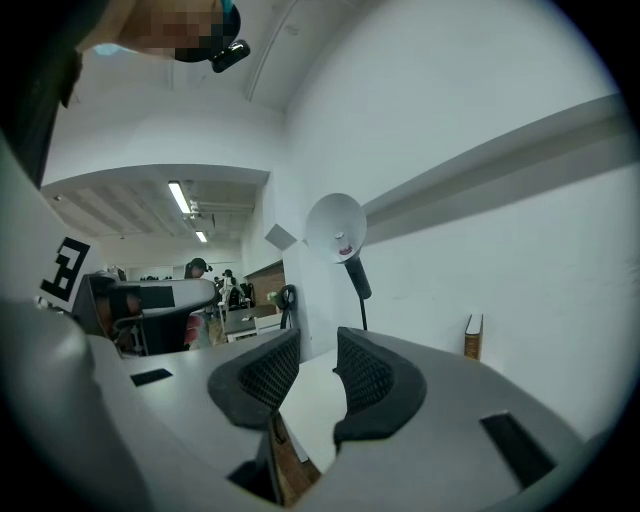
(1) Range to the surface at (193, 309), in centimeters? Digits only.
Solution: 11.8
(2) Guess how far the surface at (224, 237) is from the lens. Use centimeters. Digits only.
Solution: 540.6
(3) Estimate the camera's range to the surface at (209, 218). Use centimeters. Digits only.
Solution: 329.5
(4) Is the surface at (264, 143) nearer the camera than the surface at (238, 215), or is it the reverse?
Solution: surface at (264, 143)
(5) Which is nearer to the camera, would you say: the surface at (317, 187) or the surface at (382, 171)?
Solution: surface at (382, 171)
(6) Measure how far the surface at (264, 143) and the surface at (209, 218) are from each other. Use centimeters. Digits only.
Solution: 310.0
